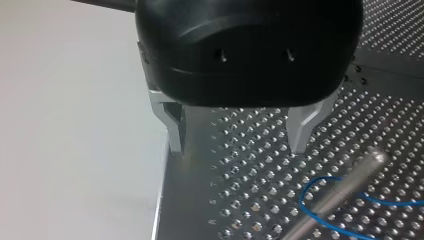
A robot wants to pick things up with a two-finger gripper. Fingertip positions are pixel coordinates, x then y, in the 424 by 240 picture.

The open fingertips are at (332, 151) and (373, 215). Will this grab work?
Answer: Yes

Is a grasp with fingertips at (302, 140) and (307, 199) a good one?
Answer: No

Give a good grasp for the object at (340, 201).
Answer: [[331, 185], [374, 182]]

